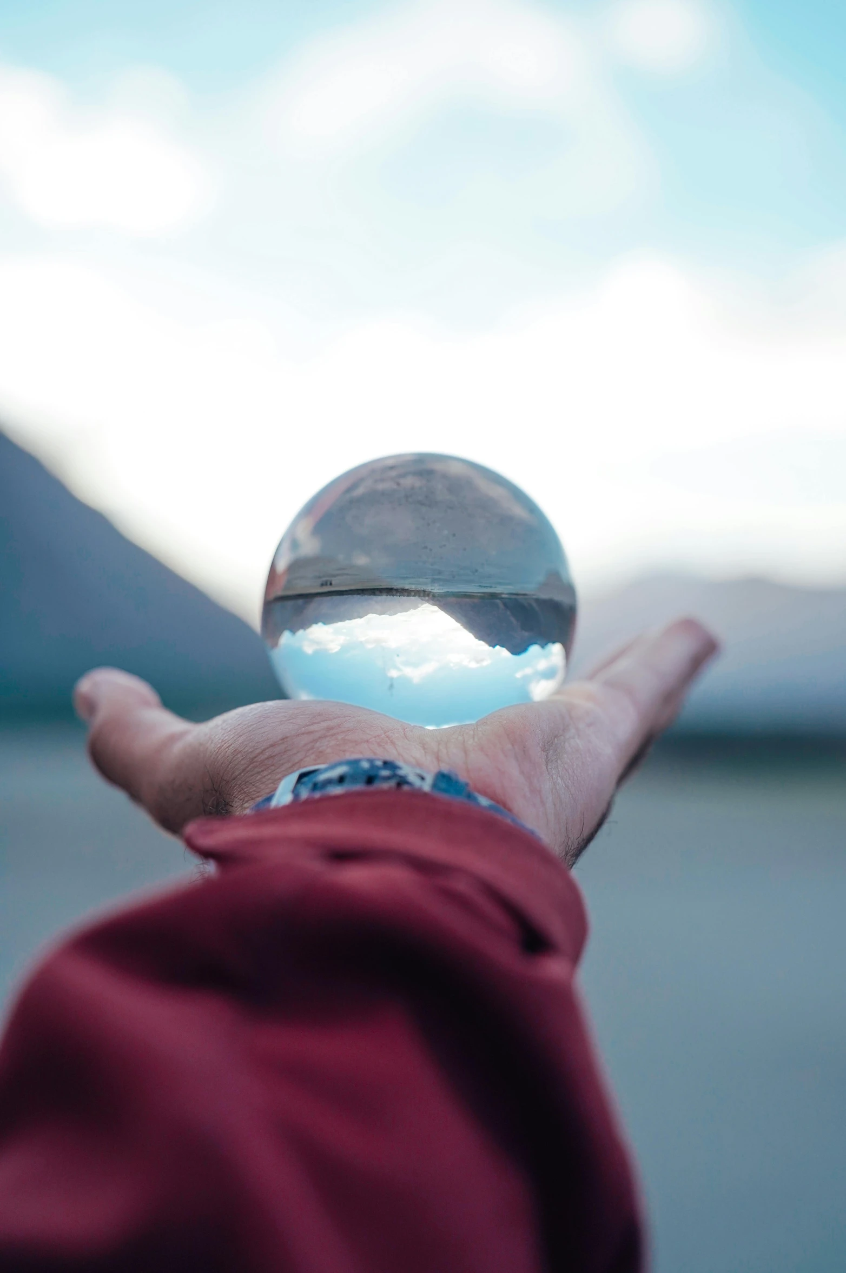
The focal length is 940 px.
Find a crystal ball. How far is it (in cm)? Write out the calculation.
Location: (420, 594)
Endpoints: (266, 590), (575, 597)
Size in pixels = √((575 - 266)² + (597 - 590)²) = 309 px
Actual size ≈ 8.0 cm
Distance = focal length · actual size / size in pixels = 940 · 8.0 / 309 = 24.3 cm
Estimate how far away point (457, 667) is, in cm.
23.8
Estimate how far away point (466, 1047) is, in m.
0.114
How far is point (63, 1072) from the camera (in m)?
0.106
